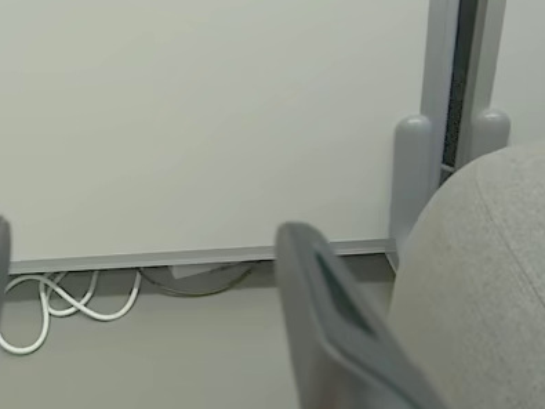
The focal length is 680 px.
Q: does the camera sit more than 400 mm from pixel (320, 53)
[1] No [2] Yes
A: [2] Yes
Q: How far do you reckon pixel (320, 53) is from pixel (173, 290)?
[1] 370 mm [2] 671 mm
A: [1] 370 mm
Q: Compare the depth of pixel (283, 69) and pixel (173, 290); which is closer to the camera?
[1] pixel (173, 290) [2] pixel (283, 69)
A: [2] pixel (283, 69)
